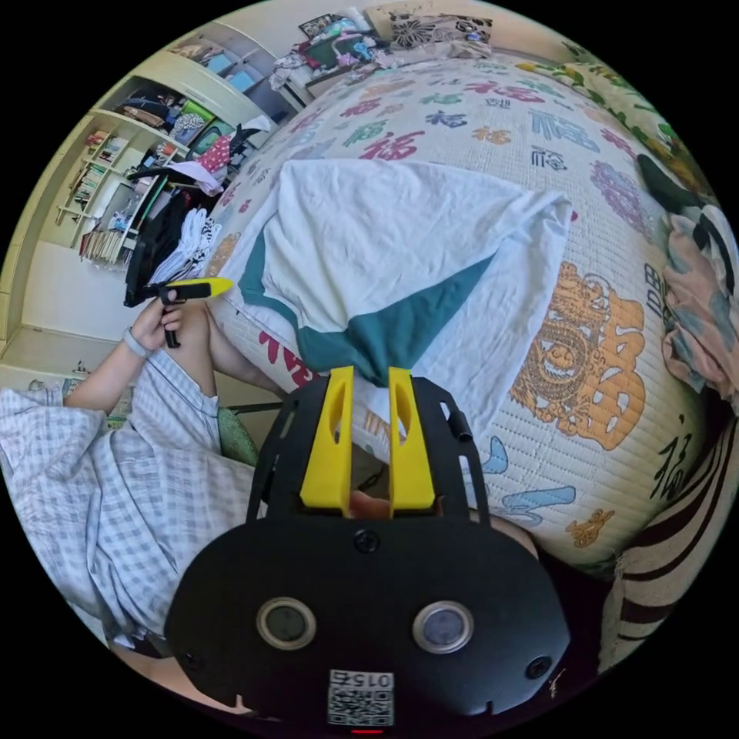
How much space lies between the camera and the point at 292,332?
0.862 feet

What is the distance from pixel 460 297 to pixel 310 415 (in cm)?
16.1

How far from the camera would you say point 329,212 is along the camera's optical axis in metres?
0.257

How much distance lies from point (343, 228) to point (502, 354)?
9.51 inches

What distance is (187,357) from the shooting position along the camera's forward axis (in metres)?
0.345

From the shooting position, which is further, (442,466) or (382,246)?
(382,246)

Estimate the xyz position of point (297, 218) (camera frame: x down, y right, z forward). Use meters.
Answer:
(-0.255, -0.121, 0.287)

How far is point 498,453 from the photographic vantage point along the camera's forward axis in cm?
15.6

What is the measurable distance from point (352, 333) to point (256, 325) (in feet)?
0.605

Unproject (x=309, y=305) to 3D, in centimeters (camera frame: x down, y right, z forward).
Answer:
(-8.2, -7.4, 24.5)

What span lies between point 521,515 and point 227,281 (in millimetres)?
524

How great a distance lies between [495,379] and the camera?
16.4 centimetres

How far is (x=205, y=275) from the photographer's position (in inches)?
16.26

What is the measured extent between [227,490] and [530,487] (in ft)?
1.040

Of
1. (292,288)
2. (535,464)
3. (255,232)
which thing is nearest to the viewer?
(535,464)

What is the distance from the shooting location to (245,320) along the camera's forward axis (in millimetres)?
316

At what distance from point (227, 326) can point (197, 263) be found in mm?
287

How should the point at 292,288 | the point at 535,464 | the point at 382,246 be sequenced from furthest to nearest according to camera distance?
the point at 292,288
the point at 382,246
the point at 535,464

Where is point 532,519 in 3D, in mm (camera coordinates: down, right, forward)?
(133, 148, 138)

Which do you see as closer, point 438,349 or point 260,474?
point 260,474

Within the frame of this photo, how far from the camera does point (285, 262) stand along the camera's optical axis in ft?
0.925

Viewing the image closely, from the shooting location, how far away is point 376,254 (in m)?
0.219

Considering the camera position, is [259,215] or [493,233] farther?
[259,215]
